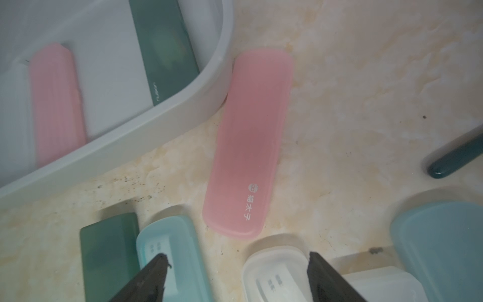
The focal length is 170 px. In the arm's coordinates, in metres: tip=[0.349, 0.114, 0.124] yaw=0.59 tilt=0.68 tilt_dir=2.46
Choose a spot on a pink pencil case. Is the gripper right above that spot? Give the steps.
Pink pencil case: at (248, 146)
Spot straight below the gripper: (260, 223)
Error right in the image: about -0.013 m
Error up in the image: about 0.085 m
Image right, in the arm's axes = (cos(yaw), sin(yaw)) = (cos(0.59), sin(0.59)) = (0.831, 0.556)
Image up, in the arm's axes = (-sin(yaw), cos(yaw)) = (-0.556, 0.831)
Move = error right * image right + error up * image up = -0.013 * (0.831, 0.556) + 0.085 * (-0.556, 0.831) = (-0.058, 0.063) m
Target = tip + move = (0.349, 0.114) + (-0.058, 0.063) = (0.291, 0.177) m
Distance to move = sqrt((-0.058)^2 + 0.063^2) = 0.086 m
Lined up (within 0.02 m)? 0.086 >= 0.02, so no
